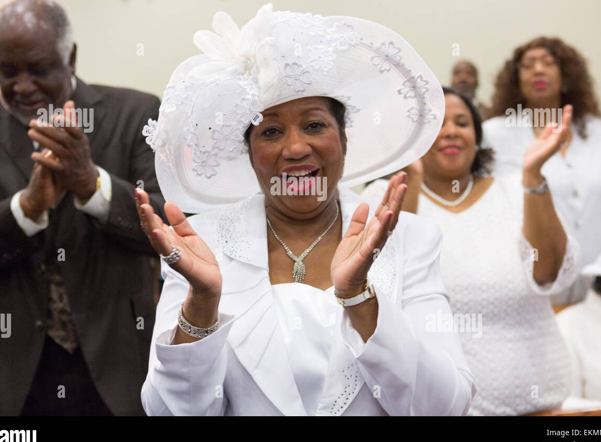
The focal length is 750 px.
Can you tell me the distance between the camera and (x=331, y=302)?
1.68 m

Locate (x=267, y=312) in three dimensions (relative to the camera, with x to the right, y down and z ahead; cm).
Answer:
(-7, 21, 169)

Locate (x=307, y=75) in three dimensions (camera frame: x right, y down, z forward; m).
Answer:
(0.02, -0.32, 1.64)

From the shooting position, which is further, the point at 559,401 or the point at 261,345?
the point at 559,401

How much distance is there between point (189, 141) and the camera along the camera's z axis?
1.72 m

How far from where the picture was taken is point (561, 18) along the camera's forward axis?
4286 mm

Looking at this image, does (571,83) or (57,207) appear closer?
(57,207)

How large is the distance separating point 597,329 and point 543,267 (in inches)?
30.9

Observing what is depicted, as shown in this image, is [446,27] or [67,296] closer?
[67,296]

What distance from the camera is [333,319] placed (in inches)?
65.3

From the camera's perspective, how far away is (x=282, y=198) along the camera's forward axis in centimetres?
178

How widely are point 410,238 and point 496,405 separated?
94 centimetres

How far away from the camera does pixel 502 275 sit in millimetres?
2477

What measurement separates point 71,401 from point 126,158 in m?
0.84

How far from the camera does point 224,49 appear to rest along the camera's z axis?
1.71 meters

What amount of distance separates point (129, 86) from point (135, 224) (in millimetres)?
2657

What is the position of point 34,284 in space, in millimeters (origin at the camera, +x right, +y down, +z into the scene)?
(-876, 211, 2475)

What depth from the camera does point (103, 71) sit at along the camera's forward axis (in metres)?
4.84

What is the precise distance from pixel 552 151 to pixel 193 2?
2844 mm

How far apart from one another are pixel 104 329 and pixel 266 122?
1.07m

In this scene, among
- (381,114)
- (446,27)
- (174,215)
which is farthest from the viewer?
(446,27)

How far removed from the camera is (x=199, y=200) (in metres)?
2.02

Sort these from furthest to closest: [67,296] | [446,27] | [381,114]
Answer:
[446,27]
[67,296]
[381,114]
